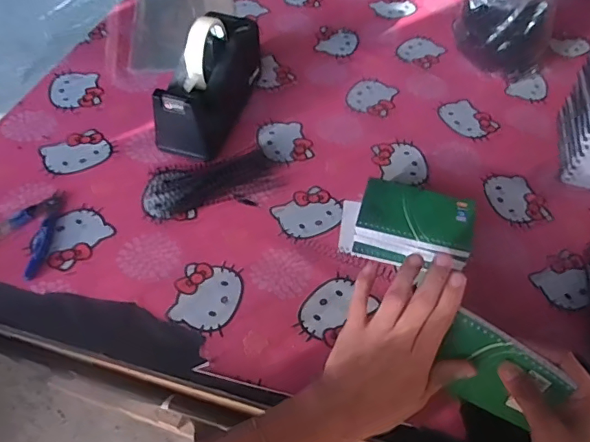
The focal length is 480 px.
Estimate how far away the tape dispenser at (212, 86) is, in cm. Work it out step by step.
Edge pixels: (242, 17), (171, 154)
True size ≈ 20.4 cm
Size in pixels = √((242 - 171)² + (154 - 17)²) = 154 px
Distance from the camera = focal length · true size / size in pixels = 480 · 20.4 / 154 = 63.6 cm
